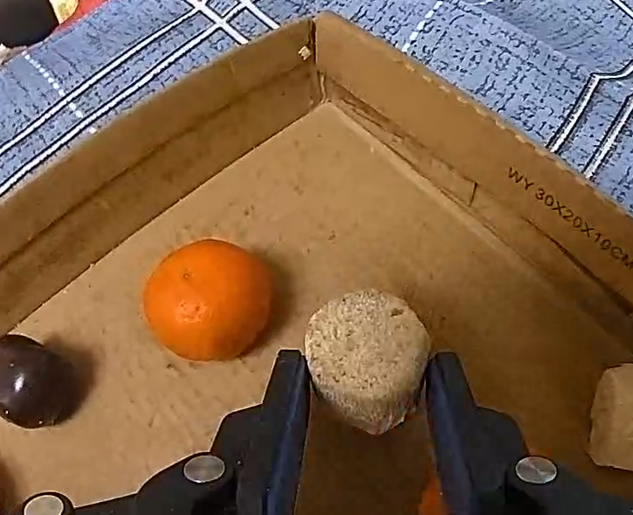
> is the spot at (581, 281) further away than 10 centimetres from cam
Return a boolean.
True
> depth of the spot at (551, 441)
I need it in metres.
0.125 metres
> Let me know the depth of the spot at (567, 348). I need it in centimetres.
13.7 centimetres
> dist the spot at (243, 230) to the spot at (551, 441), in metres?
0.109 metres
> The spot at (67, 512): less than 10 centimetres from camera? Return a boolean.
True
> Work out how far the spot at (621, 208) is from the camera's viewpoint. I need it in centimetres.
11.4 centimetres
